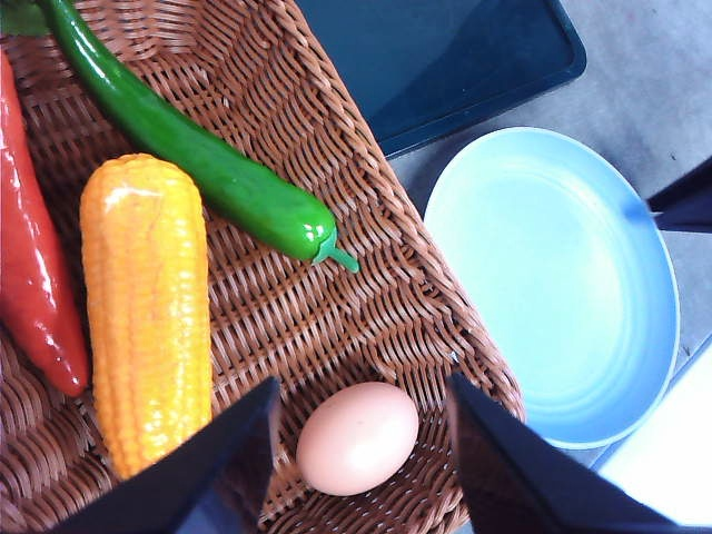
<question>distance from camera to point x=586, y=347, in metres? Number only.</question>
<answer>0.341</answer>
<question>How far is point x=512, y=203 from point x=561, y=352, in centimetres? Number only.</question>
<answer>10.4</answer>
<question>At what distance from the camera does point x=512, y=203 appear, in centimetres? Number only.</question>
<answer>34.6</answer>
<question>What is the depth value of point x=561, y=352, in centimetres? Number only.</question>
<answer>33.2</answer>
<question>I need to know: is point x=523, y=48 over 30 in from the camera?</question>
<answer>Nope</answer>
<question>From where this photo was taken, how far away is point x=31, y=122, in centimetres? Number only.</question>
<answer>23.0</answer>
